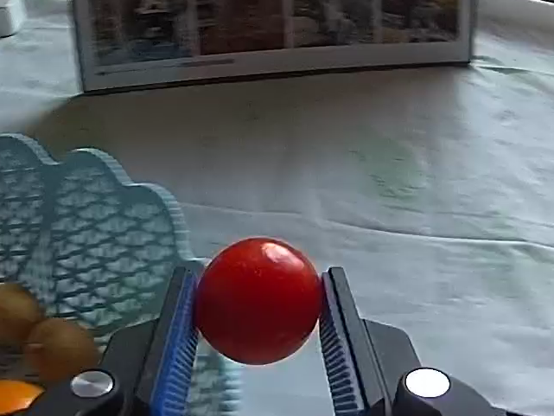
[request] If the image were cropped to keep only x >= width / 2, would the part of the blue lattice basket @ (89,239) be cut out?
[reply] yes
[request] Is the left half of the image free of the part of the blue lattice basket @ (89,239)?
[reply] no
